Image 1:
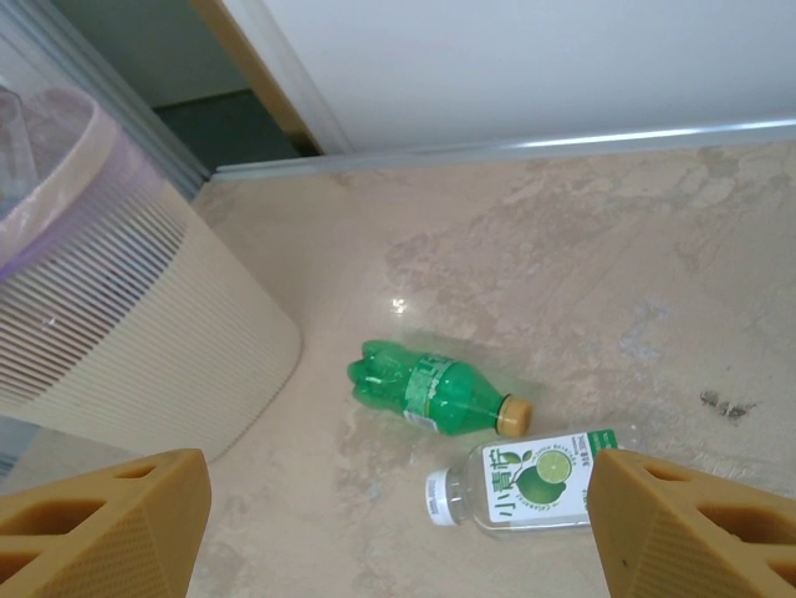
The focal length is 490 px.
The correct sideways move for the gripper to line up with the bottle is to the right.
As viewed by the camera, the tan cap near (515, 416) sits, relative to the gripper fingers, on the right.
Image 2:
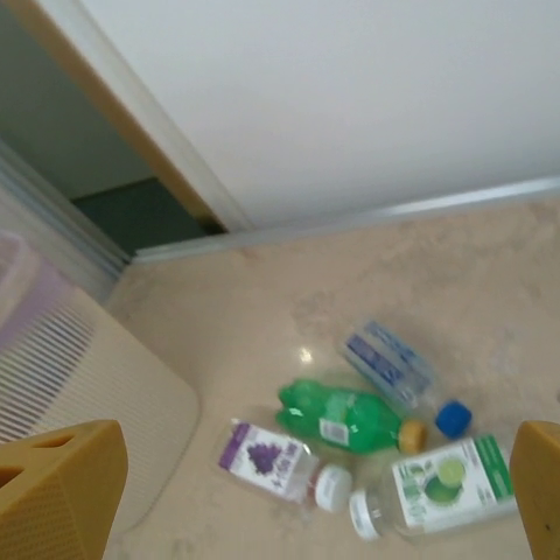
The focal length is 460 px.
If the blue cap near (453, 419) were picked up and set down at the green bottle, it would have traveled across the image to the left.
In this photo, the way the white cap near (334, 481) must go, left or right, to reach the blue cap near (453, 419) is right.
